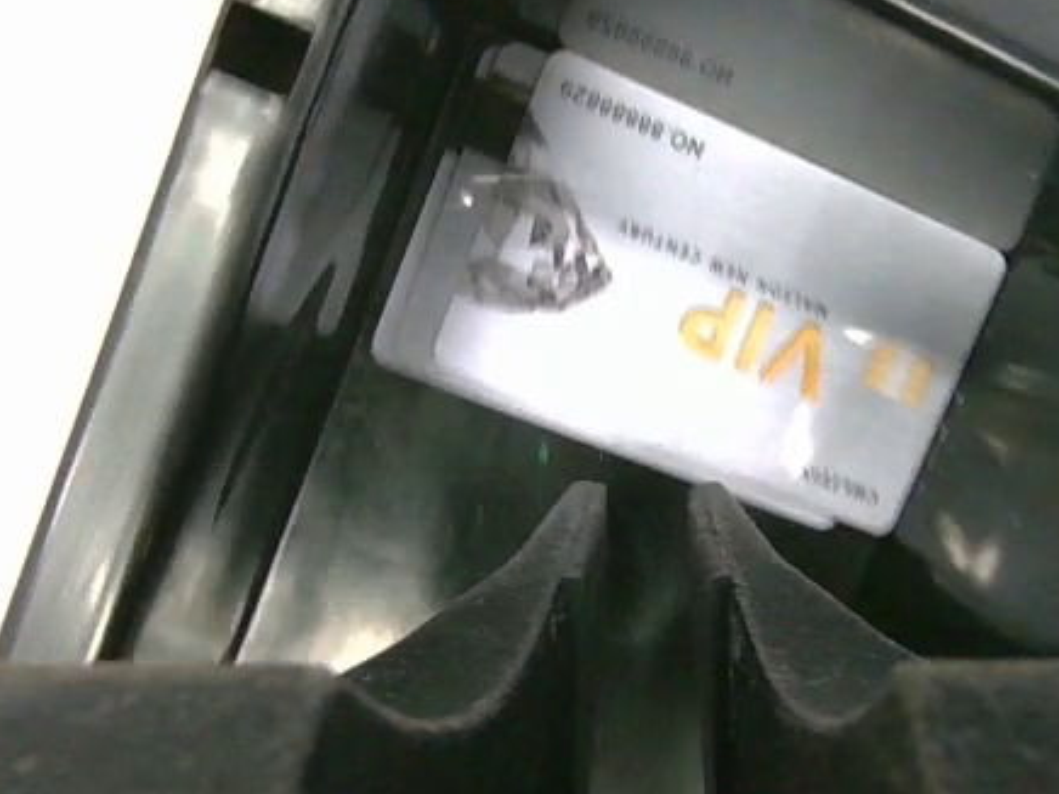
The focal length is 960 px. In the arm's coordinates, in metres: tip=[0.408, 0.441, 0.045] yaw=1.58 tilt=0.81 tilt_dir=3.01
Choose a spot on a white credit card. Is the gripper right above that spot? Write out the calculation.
White credit card: at (664, 290)
Spot straight below the gripper: (637, 487)
Offset right in the image ≈ 0.004 m
Offset up in the image ≈ 0.033 m
Image right, in the arm's axes = (cos(yaw), sin(yaw)) = (cos(1.58), sin(1.58)) = (-0.009, 1.000)
Image up, in the arm's axes = (-sin(yaw), cos(yaw)) = (-1.000, -0.009)
Move = offset right × image right + offset up × image up = 0.004 × (-0.009, 1.000) + 0.033 × (-1.000, -0.009) = (-0.033, 0.004) m
Goal = tip + move = (0.408, 0.441) + (-0.033, 0.004) = (0.375, 0.445) m
Distance to move = √((-0.033)² + 0.004²) = 0.033 m
Lined up (within 0.02 m)? 0.033 ≥ 0.02, so no
